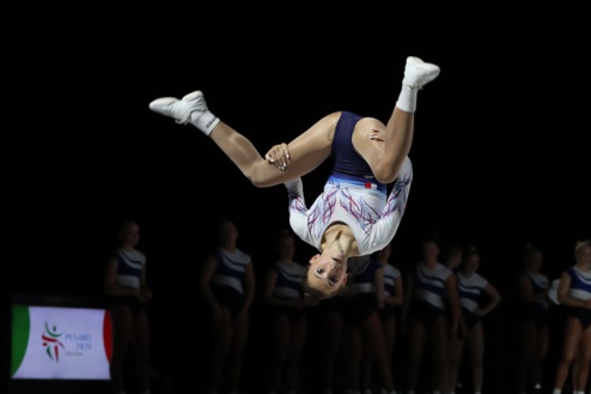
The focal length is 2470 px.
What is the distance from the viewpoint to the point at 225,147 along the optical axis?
10.4 meters

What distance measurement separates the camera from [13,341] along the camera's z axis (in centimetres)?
1611

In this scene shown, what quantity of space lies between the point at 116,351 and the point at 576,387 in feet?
12.7

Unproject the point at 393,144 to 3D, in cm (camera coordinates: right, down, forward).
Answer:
(37, -20, 933)

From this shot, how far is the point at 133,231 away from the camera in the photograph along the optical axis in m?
16.2

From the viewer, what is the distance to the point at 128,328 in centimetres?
1616

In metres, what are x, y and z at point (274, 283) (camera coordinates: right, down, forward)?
(-0.15, 0.60, 17.11)

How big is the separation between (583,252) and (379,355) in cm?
211

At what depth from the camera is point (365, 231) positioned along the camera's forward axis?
969 centimetres

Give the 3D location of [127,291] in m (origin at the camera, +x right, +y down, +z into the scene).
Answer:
(-1.10, 0.62, 16.19)

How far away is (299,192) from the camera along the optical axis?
10.8 meters

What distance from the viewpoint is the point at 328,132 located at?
405 inches

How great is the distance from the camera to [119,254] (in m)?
16.3

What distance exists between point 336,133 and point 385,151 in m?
0.85

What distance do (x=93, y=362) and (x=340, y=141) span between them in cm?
731

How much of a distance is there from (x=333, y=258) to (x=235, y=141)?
3.56 ft

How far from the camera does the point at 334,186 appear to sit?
10.1 m

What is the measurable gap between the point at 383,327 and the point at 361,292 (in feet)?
2.67
